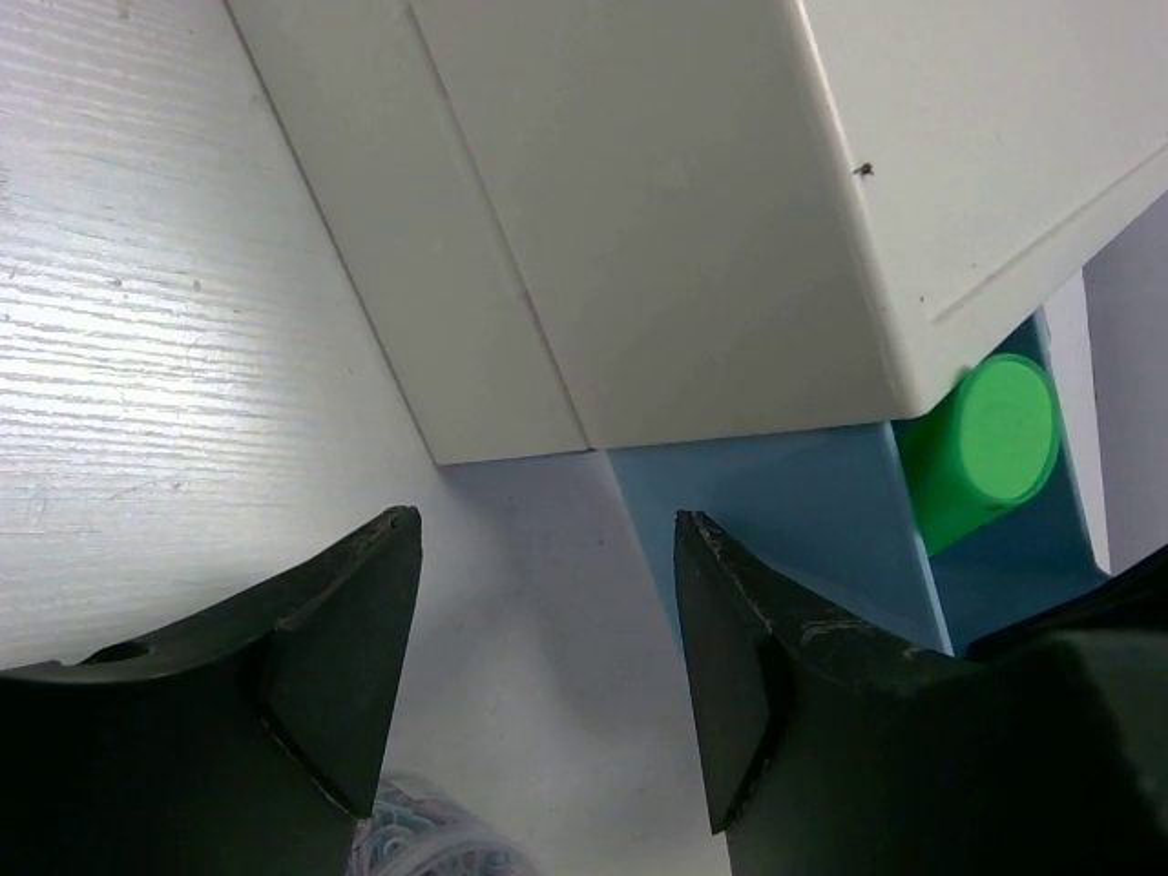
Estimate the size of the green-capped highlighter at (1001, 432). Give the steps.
Physical size ~ 2.5 cm
Opposite edges: (909, 486), (1056, 401)
Size in pixels = sqrt((1056 - 909)**2 + (486 - 401)**2) = 170 px
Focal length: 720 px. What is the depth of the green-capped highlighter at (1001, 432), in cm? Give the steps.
Distance = focal length * physical size / size in pixels = 720 * 2.5 / 170 = 10.6 cm
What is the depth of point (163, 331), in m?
0.190
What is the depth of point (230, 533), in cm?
19.6
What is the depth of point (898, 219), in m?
0.105
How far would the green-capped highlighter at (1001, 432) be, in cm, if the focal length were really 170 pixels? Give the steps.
Distance = focal length * physical size / size in pixels = 170 * 2.5 / 170 = 2.5 cm
